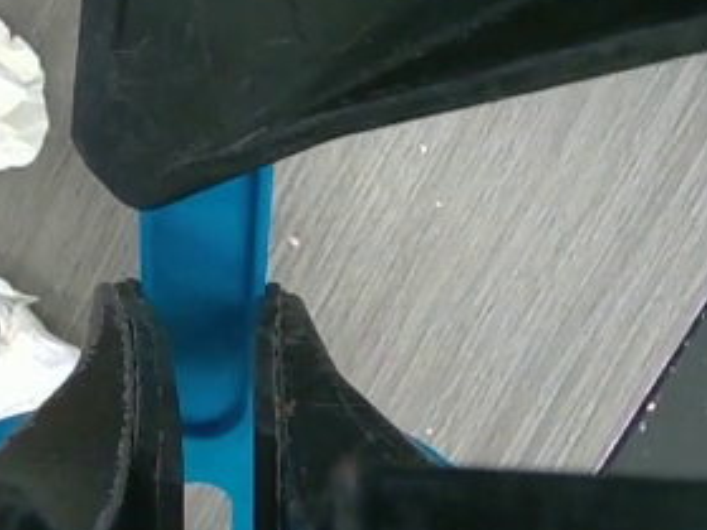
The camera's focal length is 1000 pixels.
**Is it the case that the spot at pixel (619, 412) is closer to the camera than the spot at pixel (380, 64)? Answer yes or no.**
No.

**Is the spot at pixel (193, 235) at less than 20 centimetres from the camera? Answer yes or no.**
Yes.

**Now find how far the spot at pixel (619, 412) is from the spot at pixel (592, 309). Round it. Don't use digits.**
Four centimetres.

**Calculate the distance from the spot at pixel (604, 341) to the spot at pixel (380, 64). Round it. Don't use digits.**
Twenty-six centimetres.

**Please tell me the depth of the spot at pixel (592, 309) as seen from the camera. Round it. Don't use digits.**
Thirty-three centimetres.

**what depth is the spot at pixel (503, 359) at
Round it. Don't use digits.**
Thirty-three centimetres.

